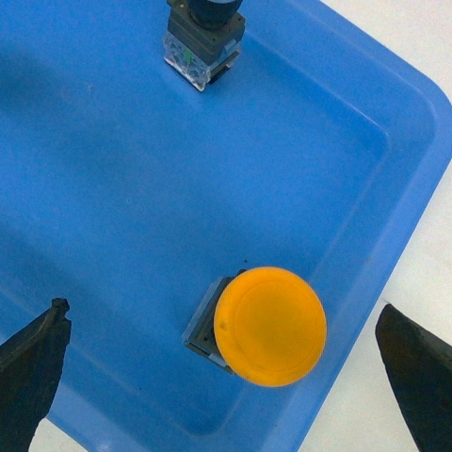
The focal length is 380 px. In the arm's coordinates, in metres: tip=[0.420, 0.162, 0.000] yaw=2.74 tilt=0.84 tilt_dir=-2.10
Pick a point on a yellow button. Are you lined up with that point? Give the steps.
Yellow button: at (269, 326)
Spot straight below the gripper: (209, 325)
Error right in the image ≈ 0.018 m
Error up in the image ≈ 0.000 m
Image right, in the arm's axes = (cos(yaw), sin(yaw)) = (cos(2.74), sin(2.74)) = (-0.920, 0.391)
Image up, in the arm's axes = (-sin(yaw), cos(yaw)) = (-0.391, -0.920)
Move = error right × image right + error up × image up = 0.018 × (-0.920, 0.391) + 0.000 × (-0.391, -0.920) = (-0.017, 0.007) m
New position = tip + move = (0.420, 0.162) + (-0.017, 0.007) = (0.403, 0.169) m
Distance to move = √((-0.017)² + 0.007²) = 0.018 m
Lined up (within 0.02 m)? 0.018 < 0.02, so yes
